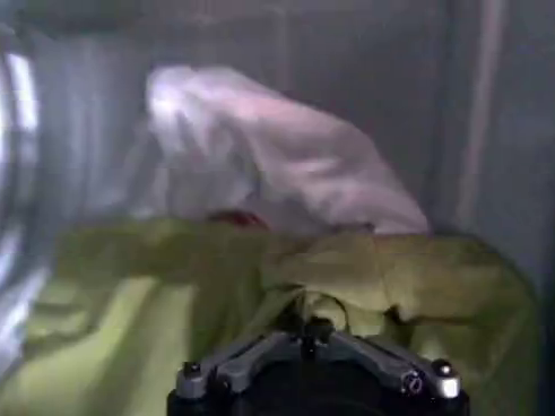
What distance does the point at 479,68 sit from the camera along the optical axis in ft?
0.754

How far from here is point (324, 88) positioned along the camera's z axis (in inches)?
10.85

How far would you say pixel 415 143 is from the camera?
0.251m

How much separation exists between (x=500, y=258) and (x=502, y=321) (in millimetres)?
41

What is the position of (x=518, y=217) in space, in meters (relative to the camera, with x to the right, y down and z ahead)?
(0.151, 0.006, 0.231)

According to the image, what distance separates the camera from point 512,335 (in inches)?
7.69

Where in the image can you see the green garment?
[135,305]

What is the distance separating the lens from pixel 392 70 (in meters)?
0.252

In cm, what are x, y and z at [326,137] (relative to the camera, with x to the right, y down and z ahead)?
(3.4, -5.0, 26.5)

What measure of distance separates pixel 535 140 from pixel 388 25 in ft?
0.389

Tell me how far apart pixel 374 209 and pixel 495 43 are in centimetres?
12.5

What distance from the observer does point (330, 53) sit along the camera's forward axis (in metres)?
0.268

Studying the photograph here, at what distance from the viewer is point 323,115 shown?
10.64 inches

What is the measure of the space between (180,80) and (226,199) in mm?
102

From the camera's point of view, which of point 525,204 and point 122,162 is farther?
point 122,162

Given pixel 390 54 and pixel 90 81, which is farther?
pixel 90 81

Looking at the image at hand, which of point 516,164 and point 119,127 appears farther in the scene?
point 119,127

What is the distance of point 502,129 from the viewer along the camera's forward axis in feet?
0.744
